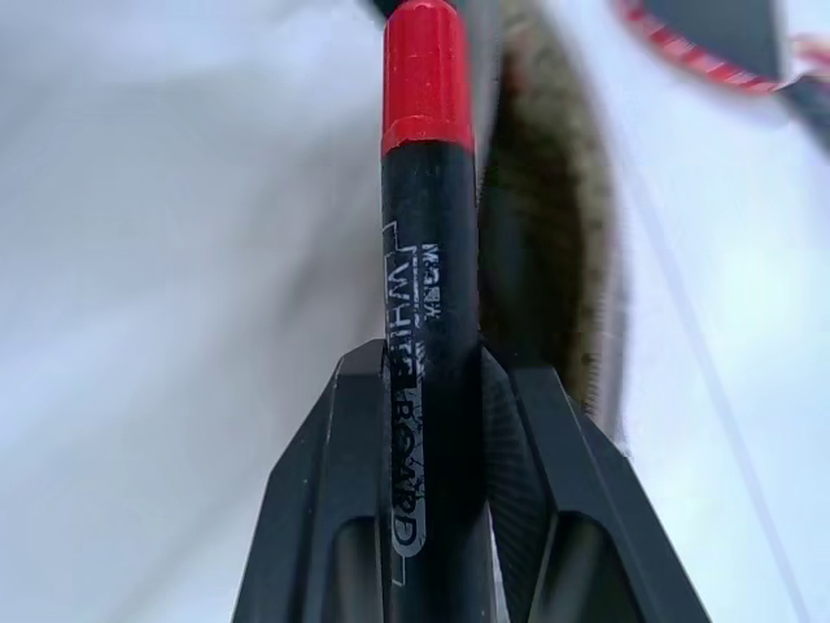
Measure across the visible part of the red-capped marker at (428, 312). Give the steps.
Real size ≈ 1.7 cm
Endpoints: (385, 314), (476, 310)
Size in pixels = √((476 − 385)² + (314 − 310)²) = 91 px
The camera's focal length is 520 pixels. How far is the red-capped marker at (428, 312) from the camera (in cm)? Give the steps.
Depth = focal length × real size / size in pixels = 520 × 1.7 / 91 = 9.7 cm
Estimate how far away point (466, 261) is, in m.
0.095
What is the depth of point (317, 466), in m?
0.064
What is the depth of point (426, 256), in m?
0.093
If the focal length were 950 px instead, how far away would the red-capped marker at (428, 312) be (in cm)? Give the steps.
Depth = focal length × real size / size in pixels = 950 × 1.7 / 91 = 17.7 cm
